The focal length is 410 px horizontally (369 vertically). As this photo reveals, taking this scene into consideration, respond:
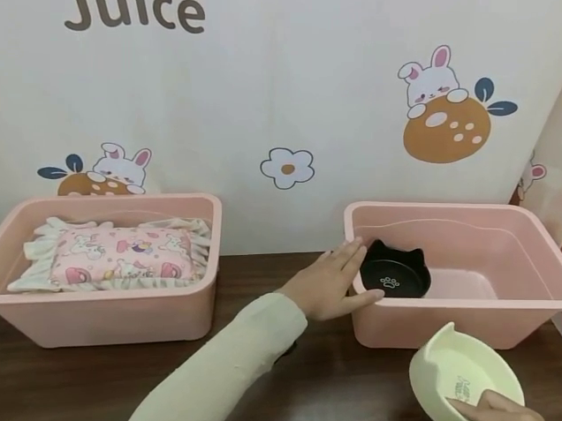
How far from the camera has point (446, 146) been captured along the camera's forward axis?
2.121 ft

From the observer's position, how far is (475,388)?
467mm

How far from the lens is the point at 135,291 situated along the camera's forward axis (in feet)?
1.91

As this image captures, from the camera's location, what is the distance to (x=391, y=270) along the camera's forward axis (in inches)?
28.60

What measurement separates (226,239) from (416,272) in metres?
0.35

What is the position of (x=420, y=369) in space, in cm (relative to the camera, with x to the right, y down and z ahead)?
(15.7, 19.9, 44.8)

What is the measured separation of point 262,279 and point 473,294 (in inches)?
16.48

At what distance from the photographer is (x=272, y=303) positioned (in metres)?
0.43

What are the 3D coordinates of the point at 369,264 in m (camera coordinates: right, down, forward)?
(0.166, 0.111, 0.752)

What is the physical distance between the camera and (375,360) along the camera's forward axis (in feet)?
2.05

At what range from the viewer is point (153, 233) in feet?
2.13

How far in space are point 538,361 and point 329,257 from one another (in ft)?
1.35

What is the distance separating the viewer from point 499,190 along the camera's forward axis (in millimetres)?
714

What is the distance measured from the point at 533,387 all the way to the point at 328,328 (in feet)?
1.06

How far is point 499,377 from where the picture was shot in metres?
0.47

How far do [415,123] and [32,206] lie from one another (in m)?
0.61

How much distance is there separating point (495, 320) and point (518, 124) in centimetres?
33.2

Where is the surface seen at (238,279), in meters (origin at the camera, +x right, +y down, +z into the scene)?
(-0.088, 0.159, 0.855)
